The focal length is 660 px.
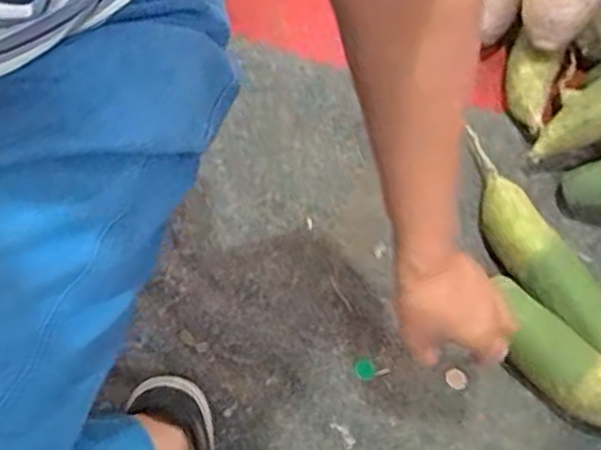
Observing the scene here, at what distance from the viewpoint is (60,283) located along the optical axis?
254mm

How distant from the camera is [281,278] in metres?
0.68

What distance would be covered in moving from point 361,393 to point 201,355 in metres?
0.16

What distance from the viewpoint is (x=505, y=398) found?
2.188ft

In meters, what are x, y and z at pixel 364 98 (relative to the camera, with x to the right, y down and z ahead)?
(0.033, -0.074, 0.416)

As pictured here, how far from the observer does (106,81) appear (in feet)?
0.95

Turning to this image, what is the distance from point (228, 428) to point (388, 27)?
39.6cm

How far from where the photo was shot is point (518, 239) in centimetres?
69.3

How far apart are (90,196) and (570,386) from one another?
0.52 meters

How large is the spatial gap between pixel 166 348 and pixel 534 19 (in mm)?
504

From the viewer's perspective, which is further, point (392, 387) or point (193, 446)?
point (392, 387)

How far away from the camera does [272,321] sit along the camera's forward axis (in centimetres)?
65.9

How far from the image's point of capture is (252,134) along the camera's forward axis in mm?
730

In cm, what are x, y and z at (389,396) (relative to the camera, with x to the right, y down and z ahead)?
(8.0, 16.5, 65.1)

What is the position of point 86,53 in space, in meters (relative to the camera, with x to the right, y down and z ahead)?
(-0.095, -0.075, 0.284)

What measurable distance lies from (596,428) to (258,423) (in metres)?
0.31

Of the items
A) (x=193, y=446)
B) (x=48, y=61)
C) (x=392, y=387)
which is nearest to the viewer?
(x=48, y=61)

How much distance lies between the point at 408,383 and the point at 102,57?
0.47 meters

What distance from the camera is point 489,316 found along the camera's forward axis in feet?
1.66

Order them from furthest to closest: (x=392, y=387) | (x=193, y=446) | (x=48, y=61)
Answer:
(x=392, y=387) → (x=193, y=446) → (x=48, y=61)

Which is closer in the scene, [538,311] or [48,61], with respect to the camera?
[48,61]

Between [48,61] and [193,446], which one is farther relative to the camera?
[193,446]

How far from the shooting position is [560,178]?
30.28 inches
